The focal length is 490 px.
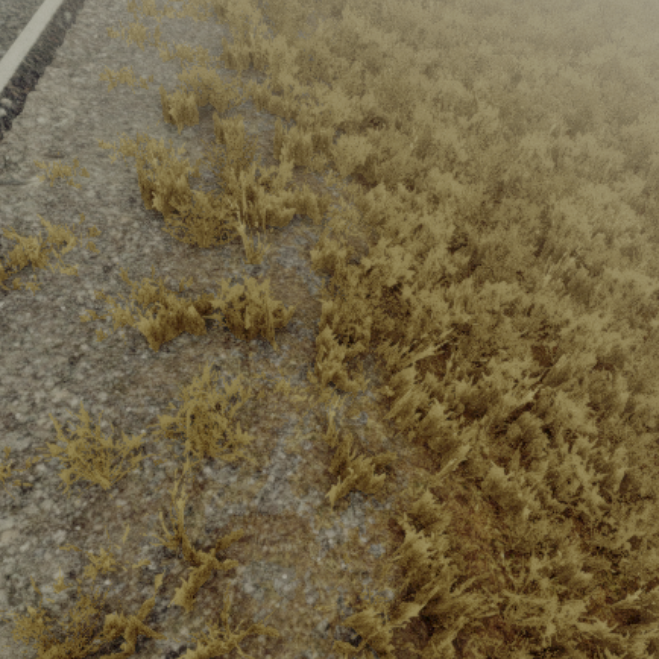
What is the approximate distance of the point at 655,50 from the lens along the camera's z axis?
11.6 metres

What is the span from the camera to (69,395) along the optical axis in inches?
144

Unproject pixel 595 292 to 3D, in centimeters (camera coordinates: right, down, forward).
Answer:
(292, -40, 505)

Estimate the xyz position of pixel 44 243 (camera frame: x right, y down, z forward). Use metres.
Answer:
(-2.37, -0.69, 4.58)

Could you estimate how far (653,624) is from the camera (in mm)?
2805

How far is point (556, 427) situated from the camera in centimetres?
403

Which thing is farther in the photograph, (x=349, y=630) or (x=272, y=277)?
(x=272, y=277)

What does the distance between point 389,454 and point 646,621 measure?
7.26 ft

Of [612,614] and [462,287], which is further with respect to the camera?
[462,287]

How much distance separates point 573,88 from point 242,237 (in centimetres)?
775

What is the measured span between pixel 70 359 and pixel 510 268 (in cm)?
422

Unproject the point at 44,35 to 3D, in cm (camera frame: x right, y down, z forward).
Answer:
(-341, -353, 687)

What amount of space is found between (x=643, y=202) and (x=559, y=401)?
4.35m

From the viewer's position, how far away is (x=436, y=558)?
3.06 metres

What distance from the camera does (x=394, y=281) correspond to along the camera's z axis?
4.44 m

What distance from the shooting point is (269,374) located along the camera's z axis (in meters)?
3.98

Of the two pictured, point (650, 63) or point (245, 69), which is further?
point (650, 63)

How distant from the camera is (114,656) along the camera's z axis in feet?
8.16

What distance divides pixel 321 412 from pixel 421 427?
32.5 inches

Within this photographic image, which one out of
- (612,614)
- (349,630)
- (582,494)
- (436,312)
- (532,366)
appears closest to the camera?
(349,630)

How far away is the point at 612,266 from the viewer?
5.24 m

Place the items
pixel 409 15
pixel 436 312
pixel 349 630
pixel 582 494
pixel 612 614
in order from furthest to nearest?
1. pixel 409 15
2. pixel 436 312
3. pixel 582 494
4. pixel 612 614
5. pixel 349 630

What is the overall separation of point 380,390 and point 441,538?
1.33 m
